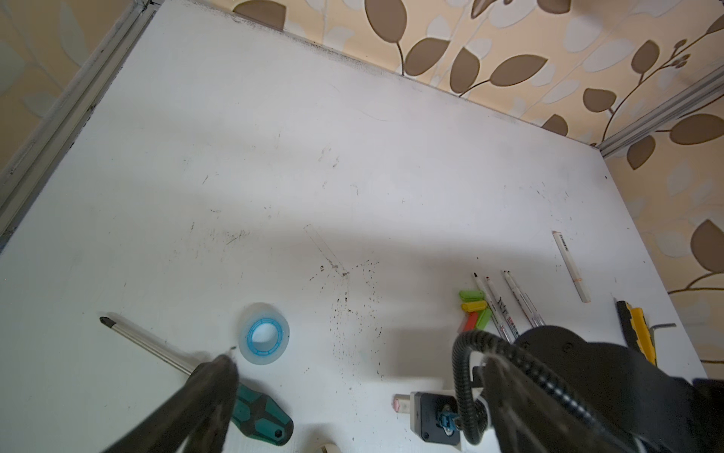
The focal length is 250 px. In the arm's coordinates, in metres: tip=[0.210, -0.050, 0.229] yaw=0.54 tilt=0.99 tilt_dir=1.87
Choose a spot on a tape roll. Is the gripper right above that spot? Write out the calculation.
Tape roll: pixel (264, 333)
Going straight down, the gripper lands at: (292, 371)
Offset right in the image ≈ -0.035 m
Offset up in the image ≈ 0.035 m
Image right, in the arm's axes = (cos(yaw), sin(yaw)) = (cos(0.54), sin(0.54)) = (0.858, 0.514)
Image up, in the arm's axes = (-sin(yaw), cos(yaw)) = (-0.514, 0.858)
Move = offset right × image right + offset up × image up = -0.035 × (0.858, 0.514) + 0.035 × (-0.514, 0.858) = (-0.048, 0.012) m
New position = tip + move = (0.210, -0.050) + (-0.048, 0.012) = (0.162, -0.038) m
Length of the move = √((-0.048)² + 0.012²) = 0.049 m
Lined up (within 0.02 m)? 0.049 ≥ 0.02, so no
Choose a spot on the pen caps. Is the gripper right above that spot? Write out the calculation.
Pen caps: pixel (474, 310)
Going straight down, the gripper lands at: (292, 371)
Offset right in the image ≈ 0.258 m
Offset up in the image ≈ 0.071 m
Image right, in the arm's axes = (cos(yaw), sin(yaw)) = (cos(0.54), sin(0.54)) = (0.858, 0.514)
Image up, in the arm's axes = (-sin(yaw), cos(yaw)) = (-0.514, 0.858)
Move = offset right × image right + offset up × image up = 0.258 × (0.858, 0.514) + 0.071 × (-0.514, 0.858) = (0.185, 0.194) m
New position = tip + move = (0.210, -0.050) + (0.185, 0.194) = (0.395, 0.144) m
Length of the move = √(0.185² + 0.194²) = 0.268 m
Lined up (within 0.02 m)? 0.268 ≥ 0.02, so no
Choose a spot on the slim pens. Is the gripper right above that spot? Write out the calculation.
Slim pens: pixel (507, 310)
Going straight down, the gripper lands at: (292, 371)
Offset right in the image ≈ 0.331 m
Offset up in the image ≈ 0.076 m
Image right, in the arm's axes = (cos(yaw), sin(yaw)) = (cos(0.54), sin(0.54)) = (0.858, 0.514)
Image up, in the arm's axes = (-sin(yaw), cos(yaw)) = (-0.514, 0.858)
Move = offset right × image right + offset up × image up = 0.331 × (0.858, 0.514) + 0.076 × (-0.514, 0.858) = (0.245, 0.235) m
New position = tip + move = (0.210, -0.050) + (0.245, 0.235) = (0.455, 0.185) m
Length of the move = √(0.245² + 0.235²) = 0.339 m
Lined up (within 0.02 m)? 0.339 ≥ 0.02, so no
